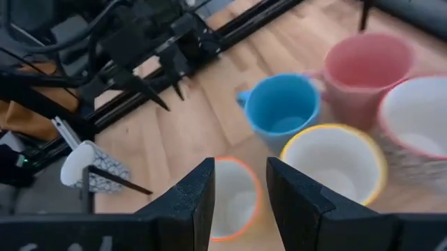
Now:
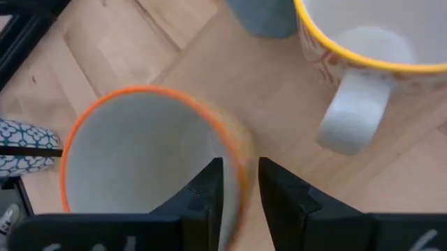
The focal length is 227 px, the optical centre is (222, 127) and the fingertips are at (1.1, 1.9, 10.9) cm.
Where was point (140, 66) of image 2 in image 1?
[200, 144]
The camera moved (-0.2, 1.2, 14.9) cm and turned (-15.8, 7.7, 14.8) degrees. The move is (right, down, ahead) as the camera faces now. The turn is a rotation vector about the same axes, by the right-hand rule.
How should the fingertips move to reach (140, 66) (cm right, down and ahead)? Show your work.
In image 1: (200, 144)
Lens distortion: small
Corrected for the turn = (200, 144) rotated by (15.8, -7.7, -14.8) degrees = (165, 90)
Disparity in x = 165 − 140 = 25 px
Pixels from centre = 165 − 222 = -57 px
Depth = (focal length × move right − pixels from centre × move ahead) ÷ disparity = (227 × (-0.2) − (-57) × 14.9) ÷ 25 = (-45.4 − (-849.3)) ÷ 25 = 803.9 ÷ 25 = 32.2 cm
Right of the camera = (x − centre x) × depth ÷ focal length = (140 − 222) × 32.2 ÷ 227 = -11.6 cm
Down from the camera = (y − centre y) × depth ÷ focal length = (66 − 127) × 32.2 ÷ 227 = -8.7 cm
Offset = (right, down, depth) − fingertips = (-11.6, -8.7, 32.2) − (1.1, 1.9, 10.9) = (-12.7, -10.6, 21.3) cm
Would closing now pinch that exact spot? no
